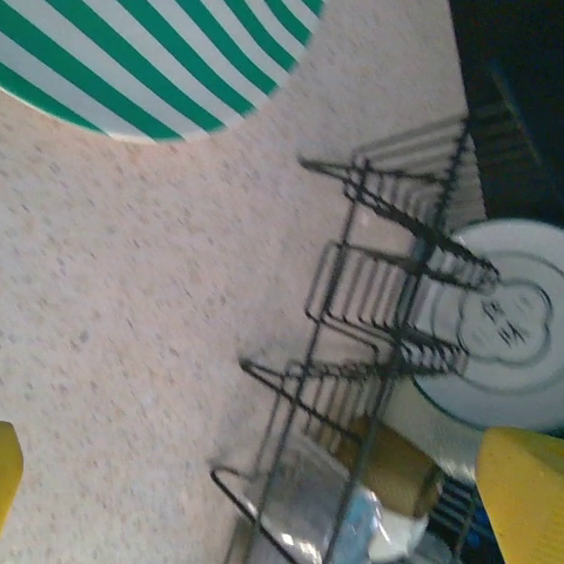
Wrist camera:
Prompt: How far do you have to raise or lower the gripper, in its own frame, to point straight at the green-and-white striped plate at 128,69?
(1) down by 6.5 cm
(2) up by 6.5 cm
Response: 2

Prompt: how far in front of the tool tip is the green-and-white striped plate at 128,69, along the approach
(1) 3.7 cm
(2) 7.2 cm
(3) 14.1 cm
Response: 3

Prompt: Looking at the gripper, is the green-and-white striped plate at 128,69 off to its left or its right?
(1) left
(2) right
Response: 1

